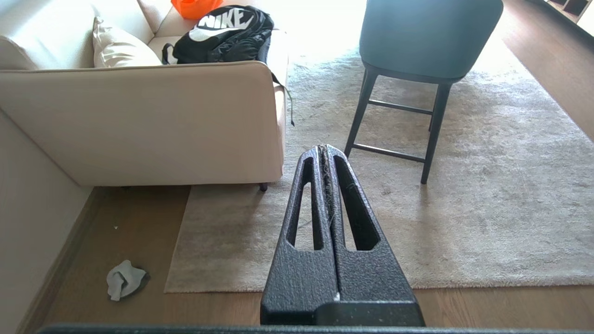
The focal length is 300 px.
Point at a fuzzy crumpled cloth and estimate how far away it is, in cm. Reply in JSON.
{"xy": [124, 280], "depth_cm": 106.1}
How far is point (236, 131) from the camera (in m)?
0.983
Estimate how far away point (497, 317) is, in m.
1.002
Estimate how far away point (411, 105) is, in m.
1.677
